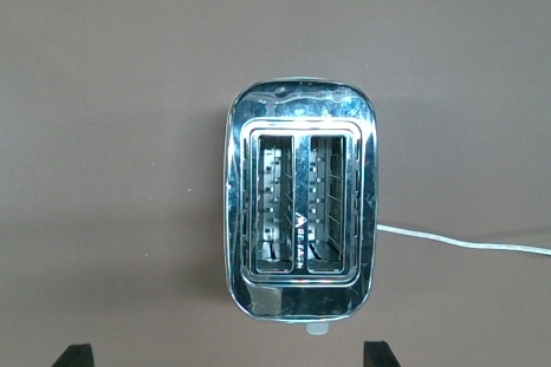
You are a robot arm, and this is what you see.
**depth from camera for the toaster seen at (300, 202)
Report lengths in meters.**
Approx. 0.460 meters

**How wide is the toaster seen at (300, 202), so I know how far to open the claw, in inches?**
Approx. 6.1 inches

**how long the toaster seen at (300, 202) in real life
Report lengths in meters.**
Approx. 0.245 meters

